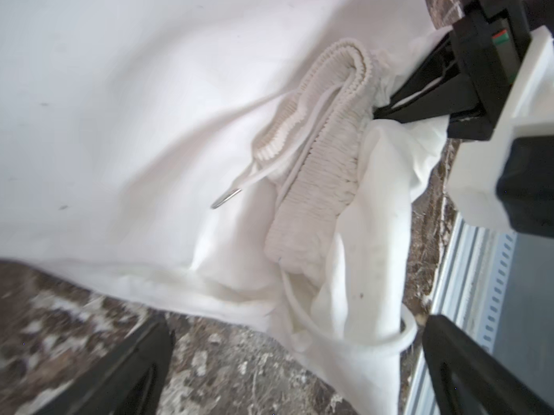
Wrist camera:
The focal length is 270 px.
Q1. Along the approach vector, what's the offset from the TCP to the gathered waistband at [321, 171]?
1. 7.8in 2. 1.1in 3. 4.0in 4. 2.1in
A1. 3

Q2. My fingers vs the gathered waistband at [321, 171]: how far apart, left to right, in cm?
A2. right: 1.5cm

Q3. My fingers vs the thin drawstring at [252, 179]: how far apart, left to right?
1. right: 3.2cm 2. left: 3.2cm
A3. 2

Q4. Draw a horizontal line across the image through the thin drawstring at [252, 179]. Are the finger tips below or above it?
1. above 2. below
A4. 2

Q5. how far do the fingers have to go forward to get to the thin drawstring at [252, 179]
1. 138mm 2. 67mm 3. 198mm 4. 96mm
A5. 4

